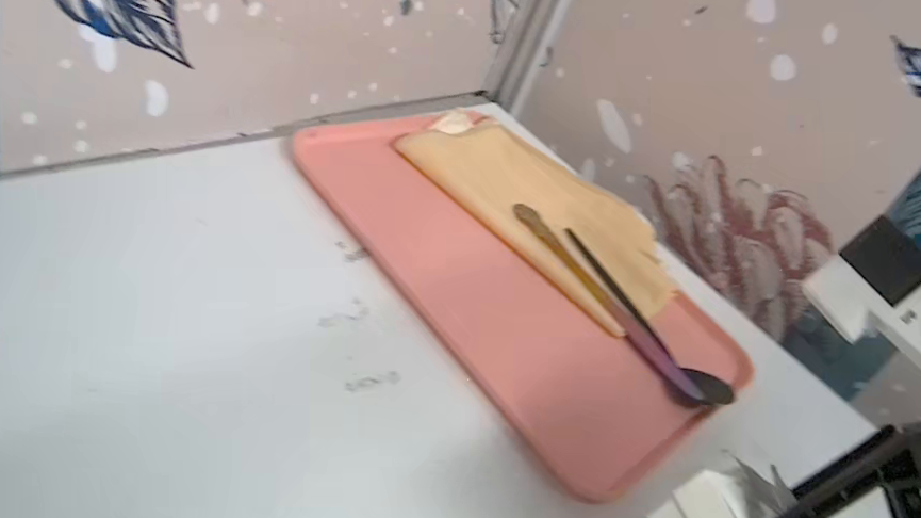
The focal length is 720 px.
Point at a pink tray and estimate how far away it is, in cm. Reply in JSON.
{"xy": [569, 383], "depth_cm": 53.1}
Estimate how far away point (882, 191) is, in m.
0.68
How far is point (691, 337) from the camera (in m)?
0.64
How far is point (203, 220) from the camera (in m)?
0.51
